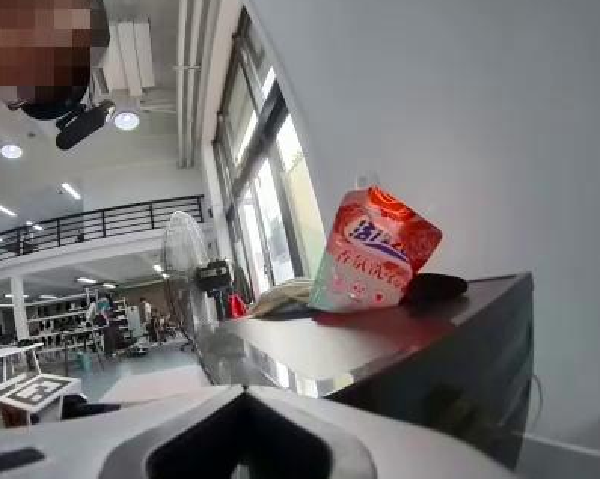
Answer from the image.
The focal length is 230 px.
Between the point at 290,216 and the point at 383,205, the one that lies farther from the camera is the point at 290,216.
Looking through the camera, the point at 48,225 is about 3.44 m away.
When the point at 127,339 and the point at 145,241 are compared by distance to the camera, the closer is the point at 127,339.
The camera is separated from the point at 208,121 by 4.31 m.
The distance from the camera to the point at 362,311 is 0.34 m.
